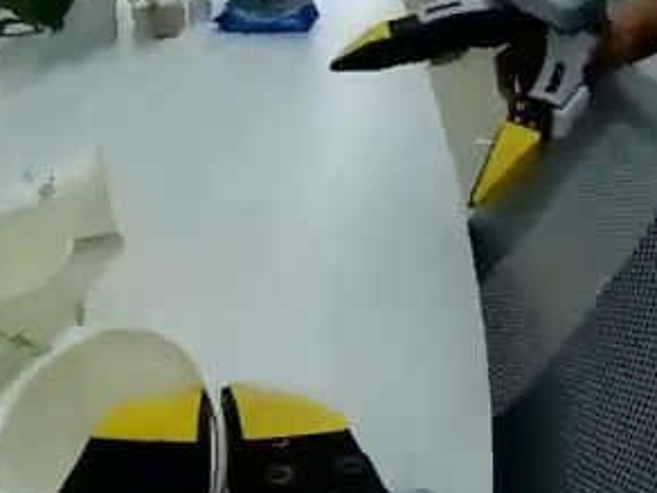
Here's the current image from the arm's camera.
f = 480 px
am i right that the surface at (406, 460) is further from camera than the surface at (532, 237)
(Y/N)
N
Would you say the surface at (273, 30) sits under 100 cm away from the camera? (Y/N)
Y
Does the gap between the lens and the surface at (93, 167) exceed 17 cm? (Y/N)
Y
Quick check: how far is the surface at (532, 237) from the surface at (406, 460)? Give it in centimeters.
18.9 cm
